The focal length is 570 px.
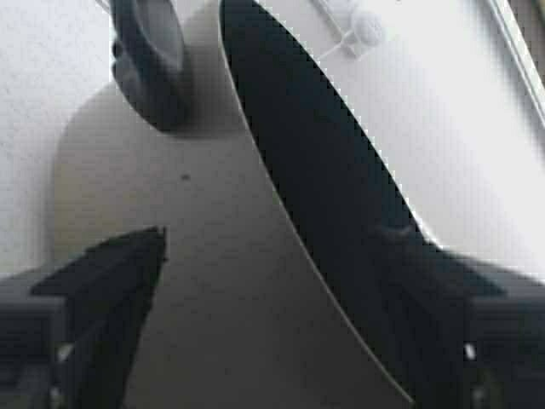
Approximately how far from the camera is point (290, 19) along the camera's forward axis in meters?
0.567

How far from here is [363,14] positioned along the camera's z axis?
0.554m
